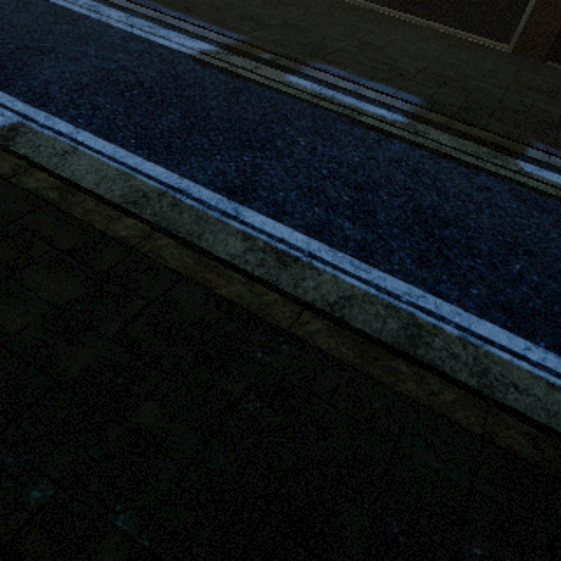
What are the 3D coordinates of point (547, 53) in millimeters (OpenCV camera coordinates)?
(4872, -4239, 10768)

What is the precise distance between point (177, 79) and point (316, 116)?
172cm

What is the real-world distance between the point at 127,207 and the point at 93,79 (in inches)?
99.2

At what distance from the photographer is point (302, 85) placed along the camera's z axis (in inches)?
288

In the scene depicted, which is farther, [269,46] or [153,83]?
[269,46]

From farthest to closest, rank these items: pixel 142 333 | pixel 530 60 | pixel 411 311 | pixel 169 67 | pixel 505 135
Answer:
pixel 530 60
pixel 505 135
pixel 169 67
pixel 411 311
pixel 142 333

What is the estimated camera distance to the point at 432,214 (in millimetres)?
5363

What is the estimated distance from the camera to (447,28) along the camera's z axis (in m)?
11.2

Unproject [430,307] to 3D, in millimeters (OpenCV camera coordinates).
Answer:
(1064, 181, 4251)

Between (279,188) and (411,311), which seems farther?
(279,188)

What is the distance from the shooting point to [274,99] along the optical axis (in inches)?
265

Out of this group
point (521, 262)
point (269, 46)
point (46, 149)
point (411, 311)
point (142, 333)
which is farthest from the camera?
point (269, 46)

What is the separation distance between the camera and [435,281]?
4.53 m

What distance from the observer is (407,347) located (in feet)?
12.8

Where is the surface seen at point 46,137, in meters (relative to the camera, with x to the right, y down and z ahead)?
(-2.13, -1.30, 4.81)

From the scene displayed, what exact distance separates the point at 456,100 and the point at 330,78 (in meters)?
1.80

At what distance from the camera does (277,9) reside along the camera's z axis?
392 inches

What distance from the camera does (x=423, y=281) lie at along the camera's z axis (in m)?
4.49

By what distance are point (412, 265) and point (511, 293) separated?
781 millimetres

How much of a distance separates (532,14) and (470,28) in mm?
1051

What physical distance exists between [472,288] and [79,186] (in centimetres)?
323

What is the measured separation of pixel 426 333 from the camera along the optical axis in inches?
158

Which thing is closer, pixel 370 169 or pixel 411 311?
pixel 411 311
